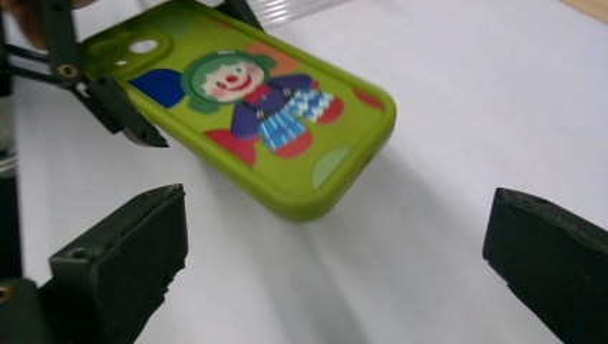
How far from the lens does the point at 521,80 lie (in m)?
0.254

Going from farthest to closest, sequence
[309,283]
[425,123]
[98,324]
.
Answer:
1. [425,123]
2. [309,283]
3. [98,324]

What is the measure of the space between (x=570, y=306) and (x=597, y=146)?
215mm

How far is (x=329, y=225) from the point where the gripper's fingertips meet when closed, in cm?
8.7

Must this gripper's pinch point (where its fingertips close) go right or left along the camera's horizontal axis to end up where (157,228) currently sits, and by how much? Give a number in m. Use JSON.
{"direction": "left", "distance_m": 0.043}

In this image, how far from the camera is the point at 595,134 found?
0.222 metres

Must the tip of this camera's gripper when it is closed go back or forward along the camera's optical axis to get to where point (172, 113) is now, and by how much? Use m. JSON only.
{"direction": "forward", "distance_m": 0.021}

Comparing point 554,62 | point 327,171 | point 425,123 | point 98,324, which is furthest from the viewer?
point 554,62

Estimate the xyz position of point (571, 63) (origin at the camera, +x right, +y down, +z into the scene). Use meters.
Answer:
(0.227, -0.092, 0.262)

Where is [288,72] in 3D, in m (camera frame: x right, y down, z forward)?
(-0.007, -0.048, 0.149)

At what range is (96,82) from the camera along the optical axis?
5.29 inches

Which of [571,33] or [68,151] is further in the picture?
[571,33]

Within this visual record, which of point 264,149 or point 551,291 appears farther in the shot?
point 264,149

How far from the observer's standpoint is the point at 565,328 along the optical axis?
0.222 ft

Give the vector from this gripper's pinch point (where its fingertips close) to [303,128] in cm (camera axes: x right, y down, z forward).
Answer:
(-0.9, -2.5, 1.8)

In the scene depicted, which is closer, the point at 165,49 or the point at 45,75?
the point at 45,75

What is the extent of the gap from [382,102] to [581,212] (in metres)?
0.156

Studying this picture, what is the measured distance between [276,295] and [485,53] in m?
0.268

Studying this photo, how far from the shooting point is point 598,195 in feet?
0.642

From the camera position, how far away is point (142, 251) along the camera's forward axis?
6.6cm

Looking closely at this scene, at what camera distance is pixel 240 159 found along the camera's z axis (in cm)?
12.0

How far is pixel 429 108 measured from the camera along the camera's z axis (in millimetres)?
242

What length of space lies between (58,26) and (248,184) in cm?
10.3

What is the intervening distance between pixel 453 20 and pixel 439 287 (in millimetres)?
259

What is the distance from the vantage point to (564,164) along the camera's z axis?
210 mm

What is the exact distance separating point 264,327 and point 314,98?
122 millimetres

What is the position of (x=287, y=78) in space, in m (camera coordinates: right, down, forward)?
(-0.008, -0.044, 0.146)
